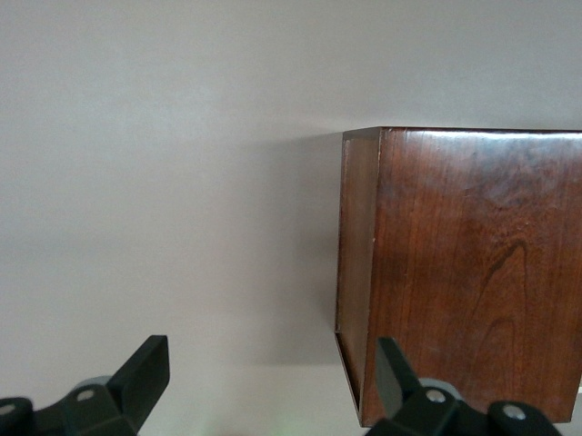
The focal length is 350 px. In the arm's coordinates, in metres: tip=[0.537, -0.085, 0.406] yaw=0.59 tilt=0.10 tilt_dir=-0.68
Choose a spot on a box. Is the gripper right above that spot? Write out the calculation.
Box: at (464, 273)
Where the gripper would land: (279, 213)
Gap right in the image ≈ 0.199 m
Gap up in the image ≈ -0.038 m
Image right, in the arm's axes = (cos(yaw), sin(yaw)) = (cos(0.59), sin(0.59)) = (0.831, 0.556)
Image up, in the arm's axes = (-sin(yaw), cos(yaw)) = (-0.556, 0.831)
Move = gap right × image right + gap up × image up = 0.199 × (0.831, 0.556) + (-0.038) × (-0.556, 0.831) = (0.186, 0.079) m
New position = tip + move = (0.537, -0.085) + (0.186, 0.079) = (0.723, -0.006) m
Distance to move = √(0.186² + 0.079²) = 0.202 m
Lined up (within 0.02 m)? 0.202 ≥ 0.02, so no
